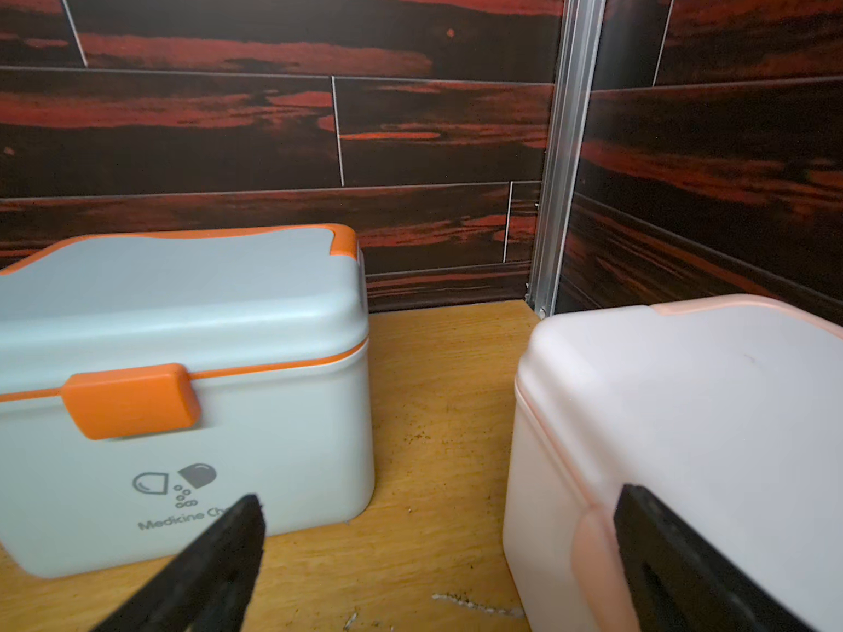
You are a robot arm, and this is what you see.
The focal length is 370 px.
the move, not forward, that aims the claw at the blue kit at (131, 326) (mm)? 145 millimeters to the left, then 0 millimeters up
How far does the TCP still need to travel forward to reach the level of the blue kit at (131, 326) (mm)? about 86 millimeters
